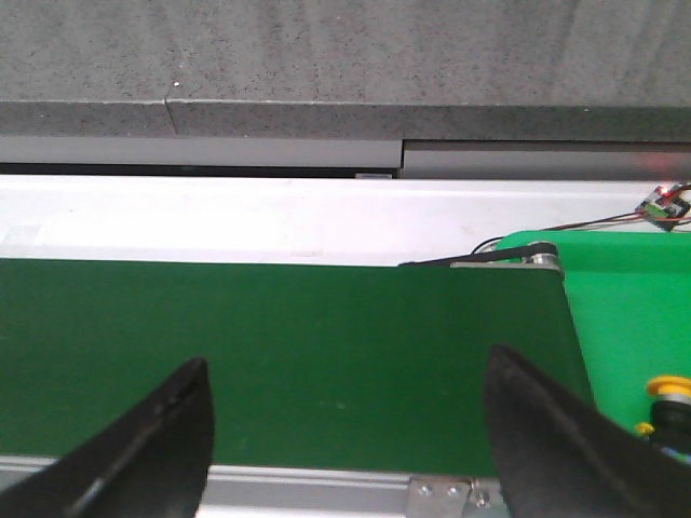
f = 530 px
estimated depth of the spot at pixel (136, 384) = 13.1 in
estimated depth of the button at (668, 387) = 14.2 in
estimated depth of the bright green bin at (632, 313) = 17.0 in
